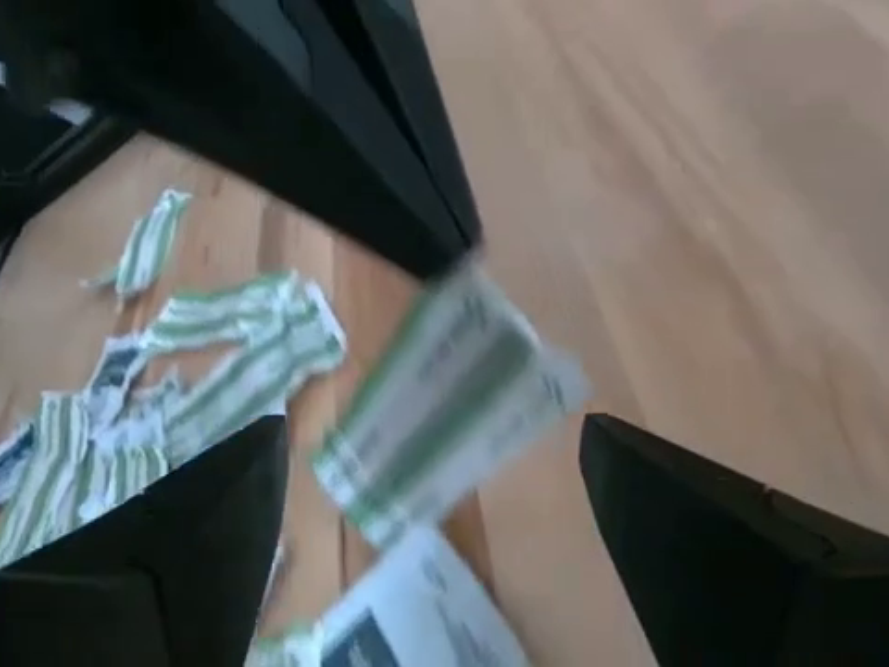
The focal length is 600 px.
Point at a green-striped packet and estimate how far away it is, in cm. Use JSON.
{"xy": [130, 276], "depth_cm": 34.0}
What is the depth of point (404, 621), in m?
0.143
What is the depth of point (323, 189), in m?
0.101
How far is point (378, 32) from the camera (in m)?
0.095
